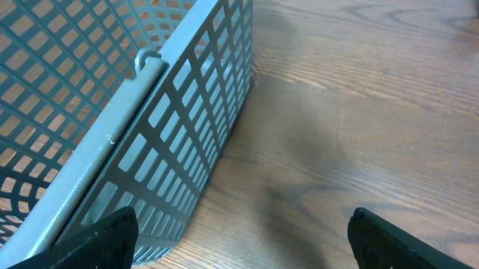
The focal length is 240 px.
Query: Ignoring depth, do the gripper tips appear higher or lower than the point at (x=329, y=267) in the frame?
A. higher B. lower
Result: A.
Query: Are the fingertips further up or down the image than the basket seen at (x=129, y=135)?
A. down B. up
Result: A.
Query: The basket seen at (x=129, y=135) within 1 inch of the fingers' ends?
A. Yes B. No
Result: B.
